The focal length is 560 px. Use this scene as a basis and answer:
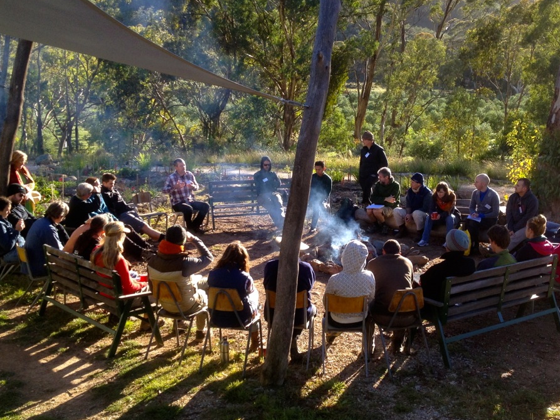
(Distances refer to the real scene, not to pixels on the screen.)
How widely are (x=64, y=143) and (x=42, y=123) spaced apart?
5.88ft

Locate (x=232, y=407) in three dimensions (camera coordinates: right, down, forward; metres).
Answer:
(-0.31, 1.32, 3.84)

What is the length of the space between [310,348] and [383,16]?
25691 millimetres

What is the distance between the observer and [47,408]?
154 inches

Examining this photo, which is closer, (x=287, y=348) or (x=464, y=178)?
(x=287, y=348)

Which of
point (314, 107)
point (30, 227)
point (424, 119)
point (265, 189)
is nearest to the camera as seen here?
point (314, 107)

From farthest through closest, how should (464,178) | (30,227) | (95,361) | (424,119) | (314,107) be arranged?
1. (424,119)
2. (464,178)
3. (30,227)
4. (95,361)
5. (314,107)

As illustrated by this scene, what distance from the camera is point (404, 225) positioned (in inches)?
330

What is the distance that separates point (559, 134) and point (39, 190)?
8870 mm

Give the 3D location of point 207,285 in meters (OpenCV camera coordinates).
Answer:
(-0.58, 0.60, 4.57)

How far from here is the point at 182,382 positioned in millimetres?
4231

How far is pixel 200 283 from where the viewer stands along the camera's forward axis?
5.33 metres

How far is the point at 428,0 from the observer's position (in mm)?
26619

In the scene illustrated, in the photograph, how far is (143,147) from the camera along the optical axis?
1105 inches

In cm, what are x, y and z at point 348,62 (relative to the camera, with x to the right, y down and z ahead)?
(271, -580, 2161)

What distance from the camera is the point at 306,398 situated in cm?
396

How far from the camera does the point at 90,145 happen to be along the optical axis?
1366 inches

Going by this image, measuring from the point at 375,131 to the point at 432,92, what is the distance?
16.3 ft

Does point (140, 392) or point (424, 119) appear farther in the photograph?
point (424, 119)

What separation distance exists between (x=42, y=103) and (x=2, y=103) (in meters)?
15.3

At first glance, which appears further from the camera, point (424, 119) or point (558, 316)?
point (424, 119)

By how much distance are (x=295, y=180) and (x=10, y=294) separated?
3.86 m

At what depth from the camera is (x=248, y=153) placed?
70.0 ft
